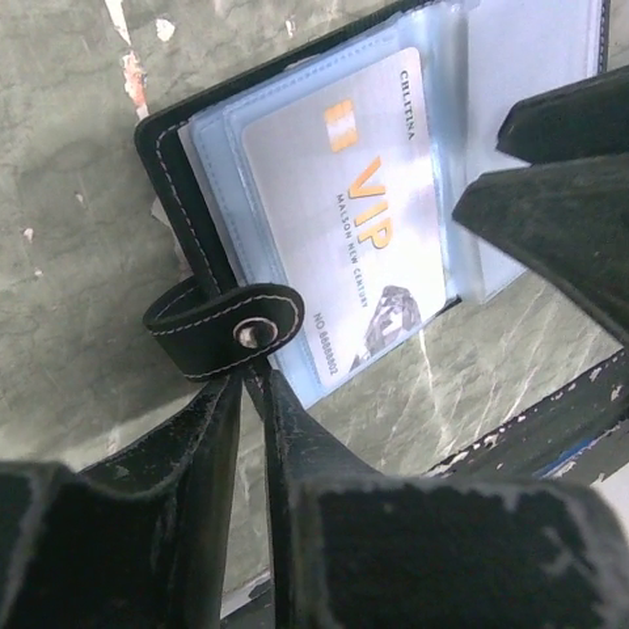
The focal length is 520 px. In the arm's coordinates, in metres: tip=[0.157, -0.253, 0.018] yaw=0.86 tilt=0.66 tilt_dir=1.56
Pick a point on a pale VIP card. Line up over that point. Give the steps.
Pale VIP card: at (341, 163)
Spot straight below the gripper: (265, 372)
Offset right in the picture ≈ 0.020 m
Offset up in the picture ≈ 0.059 m
Picture right, in the arm's axes = (cos(yaw), sin(yaw)) = (cos(0.86), sin(0.86)) = (0.652, 0.758)
Picture up, in the arm's axes = (-sin(yaw), cos(yaw)) = (-0.758, 0.652)
Move = offset right · picture right + offset up · picture up = 0.020 · (0.652, 0.758) + 0.059 · (-0.758, 0.652) = (-0.032, 0.054) m
New position = tip + move = (0.157, -0.253) + (-0.032, 0.054) = (0.125, -0.199) m
Distance to move = √((-0.032)² + 0.054²) = 0.063 m
Lined up already (within 0.02 m)? 0.063 ≥ 0.02, so no
